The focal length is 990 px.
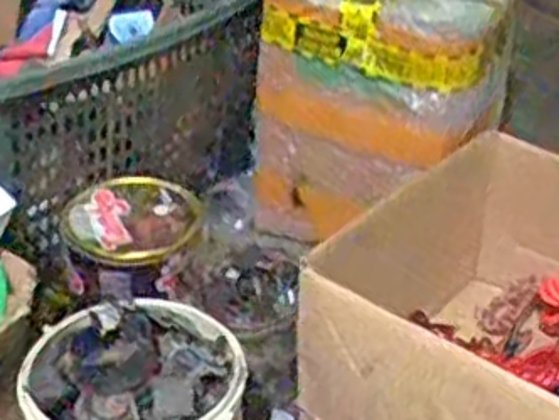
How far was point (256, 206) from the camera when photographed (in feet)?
4.228

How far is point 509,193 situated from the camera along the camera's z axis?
1.146 meters

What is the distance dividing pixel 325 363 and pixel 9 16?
19.08 inches

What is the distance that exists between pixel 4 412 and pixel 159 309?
0.512 feet

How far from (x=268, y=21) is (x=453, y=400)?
546mm

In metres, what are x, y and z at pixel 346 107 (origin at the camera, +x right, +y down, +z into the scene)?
(0.079, -0.122, 1.180)

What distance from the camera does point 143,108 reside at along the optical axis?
128.4 cm

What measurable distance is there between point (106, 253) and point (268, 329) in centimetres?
18.6

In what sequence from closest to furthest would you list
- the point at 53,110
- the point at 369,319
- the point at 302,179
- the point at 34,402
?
the point at 34,402
the point at 369,319
the point at 53,110
the point at 302,179

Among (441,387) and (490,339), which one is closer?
(441,387)

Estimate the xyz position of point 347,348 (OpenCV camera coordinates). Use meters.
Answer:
(0.062, 0.125, 0.895)

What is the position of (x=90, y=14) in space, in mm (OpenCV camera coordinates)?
(-216, -224, 1150)

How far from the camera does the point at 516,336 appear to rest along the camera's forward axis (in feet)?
3.646

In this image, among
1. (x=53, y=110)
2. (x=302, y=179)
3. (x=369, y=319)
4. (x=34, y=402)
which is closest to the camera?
(x=34, y=402)

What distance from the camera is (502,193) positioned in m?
1.151

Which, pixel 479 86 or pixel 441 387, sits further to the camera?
pixel 479 86

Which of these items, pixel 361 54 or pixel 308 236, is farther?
pixel 308 236

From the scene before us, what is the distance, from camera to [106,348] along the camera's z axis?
80.8 centimetres

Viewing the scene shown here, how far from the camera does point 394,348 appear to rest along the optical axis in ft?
2.780

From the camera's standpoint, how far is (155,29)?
48.93 inches

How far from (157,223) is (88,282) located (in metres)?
0.095

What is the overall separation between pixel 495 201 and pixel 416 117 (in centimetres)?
13.9

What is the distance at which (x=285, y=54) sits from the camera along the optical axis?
118.8 centimetres
